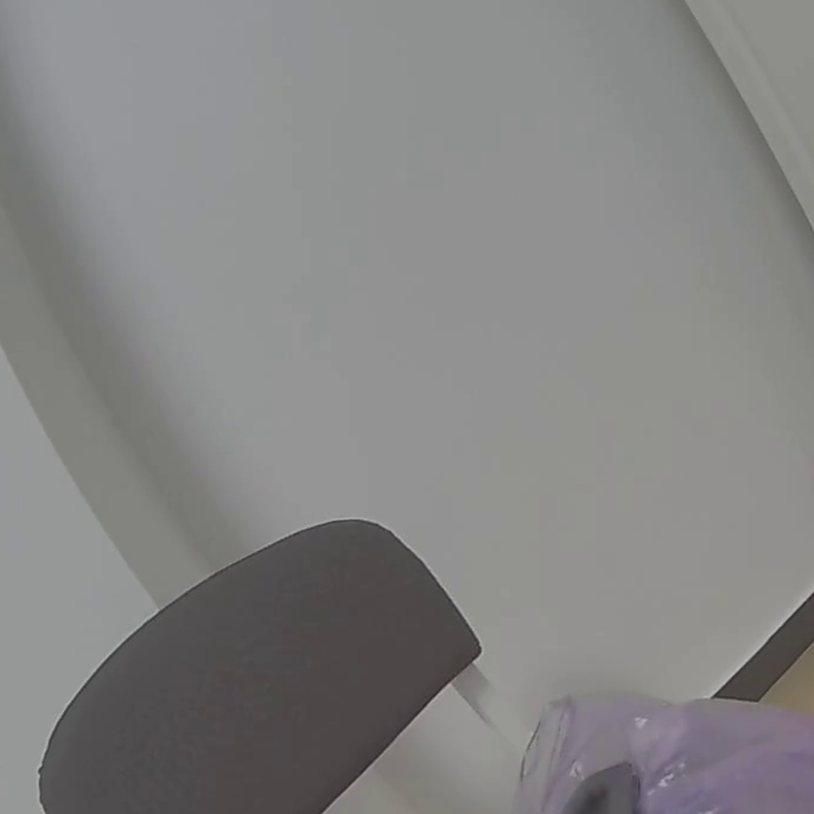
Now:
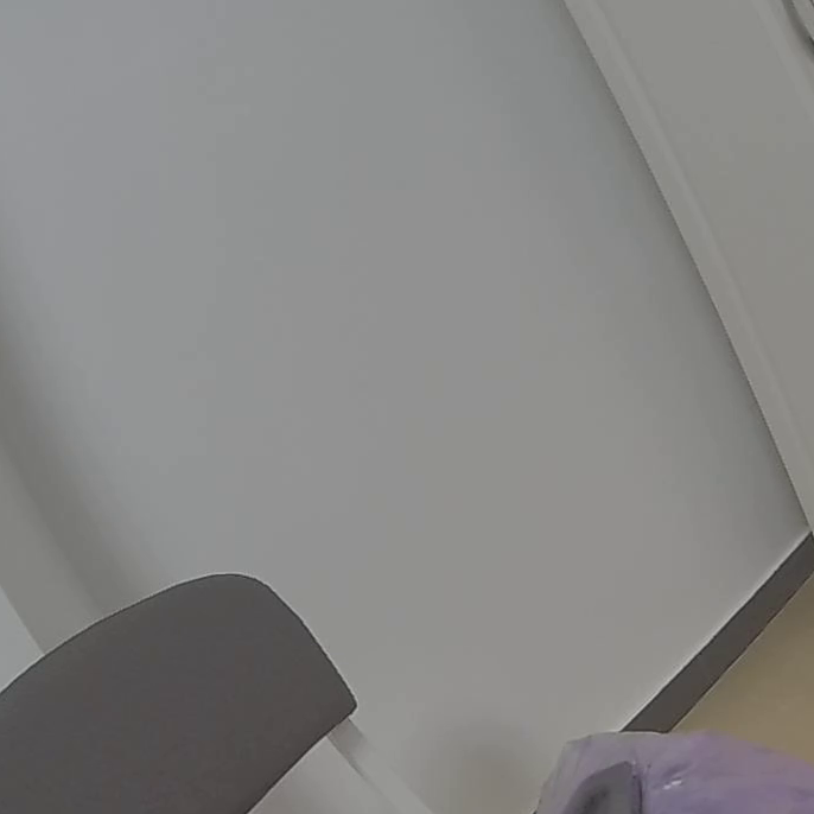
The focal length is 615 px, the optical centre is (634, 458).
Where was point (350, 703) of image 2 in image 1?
[475, 647]
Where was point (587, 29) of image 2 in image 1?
out of view
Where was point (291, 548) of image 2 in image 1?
[402, 500]
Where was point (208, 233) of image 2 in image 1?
[302, 191]
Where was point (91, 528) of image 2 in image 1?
[201, 488]
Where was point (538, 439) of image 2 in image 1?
[643, 384]
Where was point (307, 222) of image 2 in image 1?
[402, 175]
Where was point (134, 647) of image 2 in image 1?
[258, 595]
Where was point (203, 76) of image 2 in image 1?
[284, 38]
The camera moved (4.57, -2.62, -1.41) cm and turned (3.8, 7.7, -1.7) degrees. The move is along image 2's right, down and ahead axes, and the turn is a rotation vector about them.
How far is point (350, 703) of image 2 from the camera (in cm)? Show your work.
Same point in image 1: (475, 647)
Lens distortion: too large to triangulate
Estimated depth ≈ 55.9 cm
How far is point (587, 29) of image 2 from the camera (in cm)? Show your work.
Same point in image 1: out of view, so can't triangulate
Estimated depth ≈ 91.9 cm
